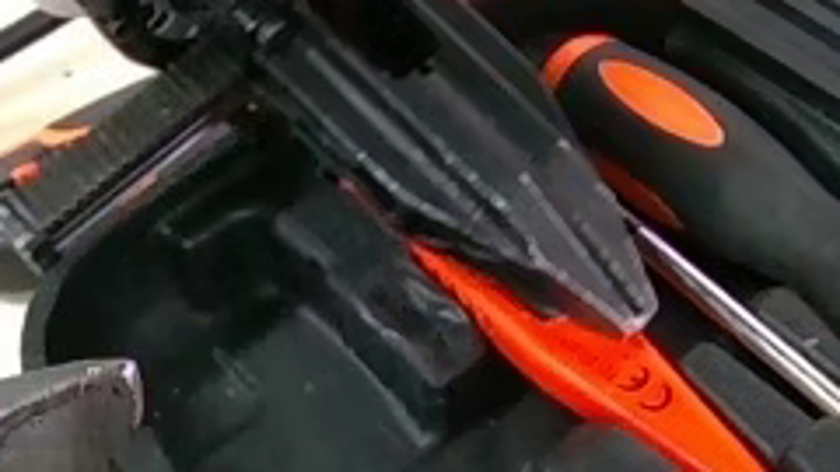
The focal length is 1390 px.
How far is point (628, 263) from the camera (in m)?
0.218
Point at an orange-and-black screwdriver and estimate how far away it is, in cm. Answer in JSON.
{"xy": [603, 375], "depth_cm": 21.3}
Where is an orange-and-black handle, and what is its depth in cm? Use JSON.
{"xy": [694, 162], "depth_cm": 23.5}
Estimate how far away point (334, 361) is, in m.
0.242
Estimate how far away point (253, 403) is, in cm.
23.8
